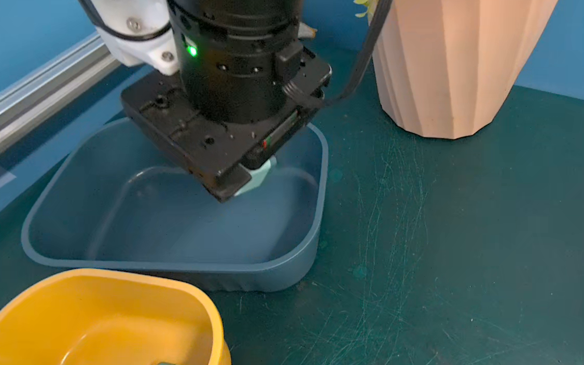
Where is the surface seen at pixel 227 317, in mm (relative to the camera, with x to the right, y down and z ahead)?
(-48, 103, 303)

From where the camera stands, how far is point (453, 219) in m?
0.32

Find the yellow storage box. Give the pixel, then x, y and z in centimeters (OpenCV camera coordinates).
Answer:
(30, 363), at (-17.4, 11.6, 28.0)

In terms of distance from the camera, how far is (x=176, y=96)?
0.603ft

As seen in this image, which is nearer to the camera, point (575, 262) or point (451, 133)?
point (575, 262)

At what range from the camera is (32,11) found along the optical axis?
1.389ft

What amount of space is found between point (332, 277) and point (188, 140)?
0.599 feet

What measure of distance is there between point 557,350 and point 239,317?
254mm

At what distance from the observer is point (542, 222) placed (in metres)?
0.30

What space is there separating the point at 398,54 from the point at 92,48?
34.1 cm

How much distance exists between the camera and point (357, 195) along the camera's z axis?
13.79 inches

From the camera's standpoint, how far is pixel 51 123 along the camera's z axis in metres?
0.46

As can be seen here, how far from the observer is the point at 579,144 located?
1.106 feet

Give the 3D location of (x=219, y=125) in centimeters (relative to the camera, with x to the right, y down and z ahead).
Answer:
(-3.2, -2.5, 17.6)

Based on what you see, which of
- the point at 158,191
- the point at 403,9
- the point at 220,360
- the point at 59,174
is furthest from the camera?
the point at 158,191

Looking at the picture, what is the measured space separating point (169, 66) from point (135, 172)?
0.25 m

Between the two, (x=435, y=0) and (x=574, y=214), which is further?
(x=574, y=214)

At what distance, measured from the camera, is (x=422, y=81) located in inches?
12.66
